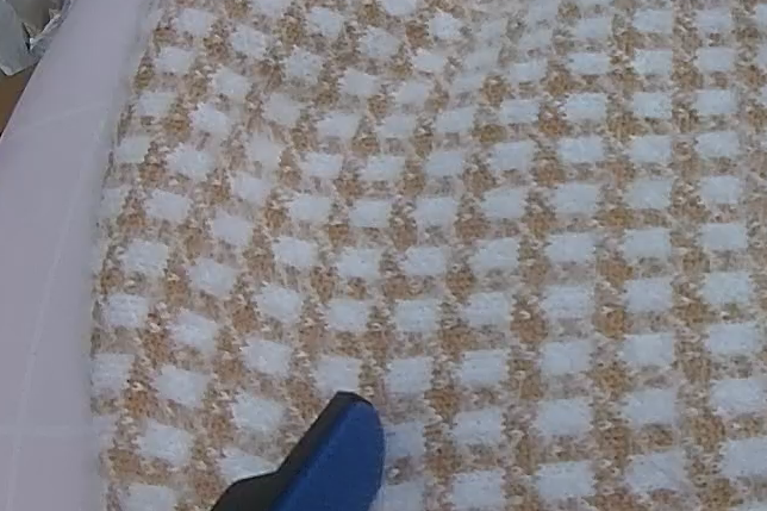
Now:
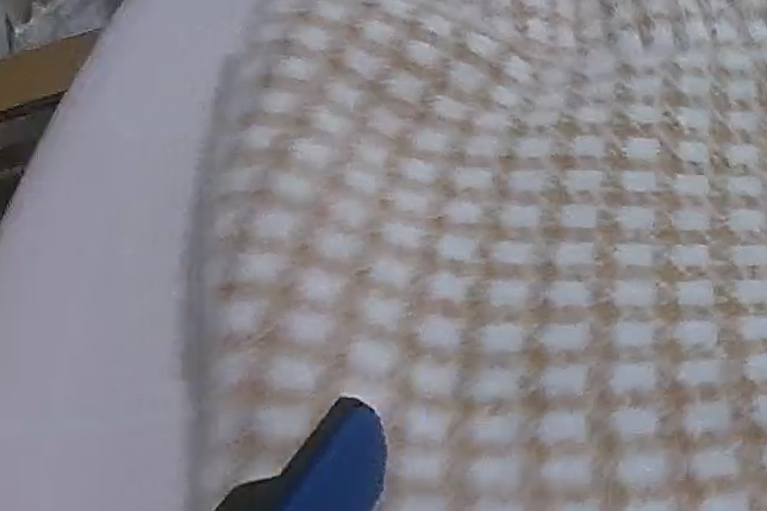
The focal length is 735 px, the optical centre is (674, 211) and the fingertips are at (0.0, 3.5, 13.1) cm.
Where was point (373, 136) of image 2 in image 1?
[268, 129]
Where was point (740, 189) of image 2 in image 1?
[711, 150]
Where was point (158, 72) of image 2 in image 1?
[89, 76]
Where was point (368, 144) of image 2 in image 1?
[261, 139]
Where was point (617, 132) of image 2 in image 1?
[554, 89]
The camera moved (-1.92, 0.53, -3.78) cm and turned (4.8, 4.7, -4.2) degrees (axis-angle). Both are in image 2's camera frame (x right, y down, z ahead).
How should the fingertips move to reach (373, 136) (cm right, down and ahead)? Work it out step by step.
Same point in image 1: (268, 129)
Lens distortion: too large to triangulate
Depth ≈ 15.8 cm
Right of the camera ≈ -6.9 cm
Down from the camera ≈ -1.7 cm
From the fingertips = (right, down, depth) - fingertips = (-6.9, -1.7, 15.8) - (0.0, 3.5, 13.1) = (-6.9, -5.2, 2.7) cm
Between the fingers? no
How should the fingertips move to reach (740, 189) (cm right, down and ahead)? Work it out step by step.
Same point in image 1: (711, 150)
Lens distortion: small
Corrected for the turn = (711, 150) rotated by (-4.8, -4.7, 4.2) degrees = (653, 212)
Parallax in x = 653 - 740 = -87 px
Pixels from centre = 653 - 674 = -21 px
Depth = (focal length * move right - pixels from centre * move ahead) / parallax = (735 * (-1.92) - (-21) * (-3.78)) / (-87) = (-1411.2 - 79.38) / (-87) = -1490.58 / (-87) = 17.1 cm
Right of the camera = (x - centre x) * depth / focal length = (740 - 674) * 17.1 / 735 = 1.5 cm
Down from the camera = (y - centre y) * depth / focal length = (189 - 211) * 17.1 / 735 = -0.5 cm
From the fingertips = (right, down, depth) - fingertips = (1.5, -0.5, 17.1) - (0.0, 3.5, 13.1) = (1.5, -4.0, 4.0) cm
Between the fingers? no
